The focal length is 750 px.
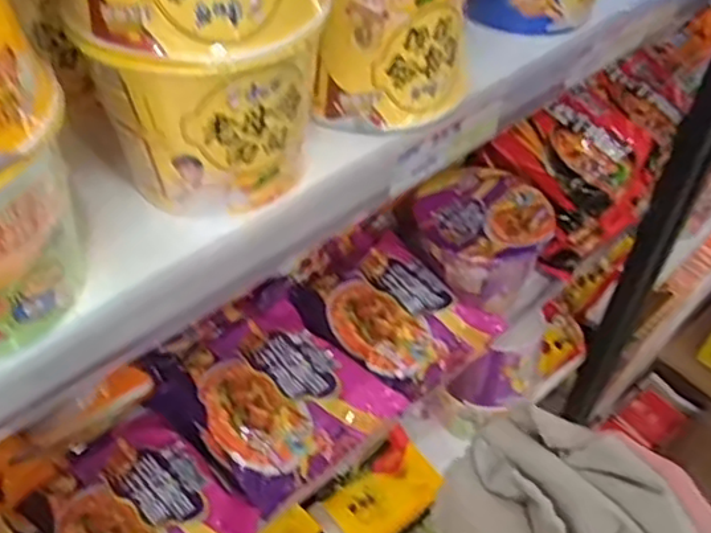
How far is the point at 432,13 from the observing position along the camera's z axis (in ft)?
1.504

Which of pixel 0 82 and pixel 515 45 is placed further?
pixel 515 45

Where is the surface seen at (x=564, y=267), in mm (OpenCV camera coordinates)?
(220, 2, 788)

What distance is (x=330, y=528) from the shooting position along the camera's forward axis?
89.4 centimetres

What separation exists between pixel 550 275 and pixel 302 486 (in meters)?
0.371

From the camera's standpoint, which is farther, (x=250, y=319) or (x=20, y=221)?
(x=250, y=319)

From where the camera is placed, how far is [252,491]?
577 millimetres

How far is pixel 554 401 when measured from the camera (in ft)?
4.151

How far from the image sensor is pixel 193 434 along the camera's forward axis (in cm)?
64.5

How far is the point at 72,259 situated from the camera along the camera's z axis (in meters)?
0.383

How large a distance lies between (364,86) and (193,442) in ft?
1.136

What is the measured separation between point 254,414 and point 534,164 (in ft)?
1.218

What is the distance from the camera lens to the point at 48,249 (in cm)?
34.5

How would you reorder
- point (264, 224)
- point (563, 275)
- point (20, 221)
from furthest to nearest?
point (563, 275) > point (264, 224) > point (20, 221)

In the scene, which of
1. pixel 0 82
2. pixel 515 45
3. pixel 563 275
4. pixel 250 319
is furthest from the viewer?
pixel 563 275

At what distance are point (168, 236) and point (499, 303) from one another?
1.322 ft

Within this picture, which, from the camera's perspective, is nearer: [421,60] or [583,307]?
[421,60]

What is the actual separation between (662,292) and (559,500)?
98.7cm

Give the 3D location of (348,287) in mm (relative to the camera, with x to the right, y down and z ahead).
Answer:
(-6, 20, 694)

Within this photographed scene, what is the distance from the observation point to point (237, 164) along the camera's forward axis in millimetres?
402

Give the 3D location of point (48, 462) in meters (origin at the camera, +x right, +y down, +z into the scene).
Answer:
(-0.254, 0.162, 0.606)

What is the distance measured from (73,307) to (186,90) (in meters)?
0.123

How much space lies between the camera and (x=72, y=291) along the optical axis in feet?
1.247
